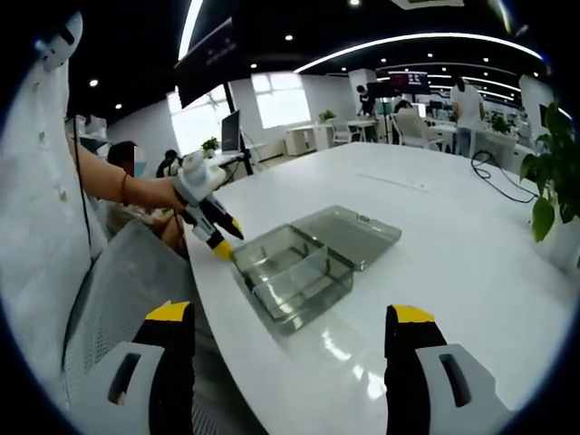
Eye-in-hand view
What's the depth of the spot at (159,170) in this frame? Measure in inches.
roughly 104.4 inches
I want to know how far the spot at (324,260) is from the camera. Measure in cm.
roughly 26.6 centimetres
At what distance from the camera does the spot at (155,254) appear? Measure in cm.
roughly 29.2 centimetres
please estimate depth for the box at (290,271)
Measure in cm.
roughly 23.7 centimetres
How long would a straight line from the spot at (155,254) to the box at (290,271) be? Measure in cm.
roughly 26.0 centimetres
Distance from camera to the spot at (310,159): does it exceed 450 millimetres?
yes
